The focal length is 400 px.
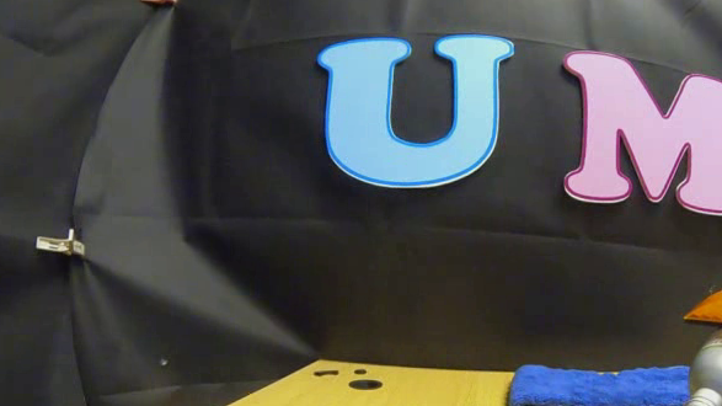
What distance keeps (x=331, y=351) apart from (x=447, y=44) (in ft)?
2.246

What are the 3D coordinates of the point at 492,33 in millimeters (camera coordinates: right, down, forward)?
(217, -374, 654)

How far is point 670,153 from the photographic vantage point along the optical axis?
0.544 m

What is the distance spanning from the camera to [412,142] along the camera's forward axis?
0.658 m

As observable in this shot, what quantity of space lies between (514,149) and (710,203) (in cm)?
38.8

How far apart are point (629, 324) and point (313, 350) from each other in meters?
0.604

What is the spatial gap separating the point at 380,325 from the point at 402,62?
0.543 m

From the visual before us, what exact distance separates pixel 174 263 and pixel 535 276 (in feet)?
2.174

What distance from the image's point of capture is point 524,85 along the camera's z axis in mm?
630

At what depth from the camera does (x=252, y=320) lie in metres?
0.718

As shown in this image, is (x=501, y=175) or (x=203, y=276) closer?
(x=501, y=175)

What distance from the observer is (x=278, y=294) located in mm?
713

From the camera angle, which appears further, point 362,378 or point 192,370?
point 192,370

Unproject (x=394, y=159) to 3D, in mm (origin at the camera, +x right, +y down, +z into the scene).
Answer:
(53, -84, 659)

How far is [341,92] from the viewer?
691mm

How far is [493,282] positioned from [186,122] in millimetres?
686

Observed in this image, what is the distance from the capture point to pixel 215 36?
764 mm

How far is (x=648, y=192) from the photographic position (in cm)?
55.1

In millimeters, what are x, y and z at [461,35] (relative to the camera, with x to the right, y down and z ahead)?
(162, -366, 665)

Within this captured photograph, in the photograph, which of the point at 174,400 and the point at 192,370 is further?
the point at 192,370

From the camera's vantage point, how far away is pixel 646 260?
0.545 meters
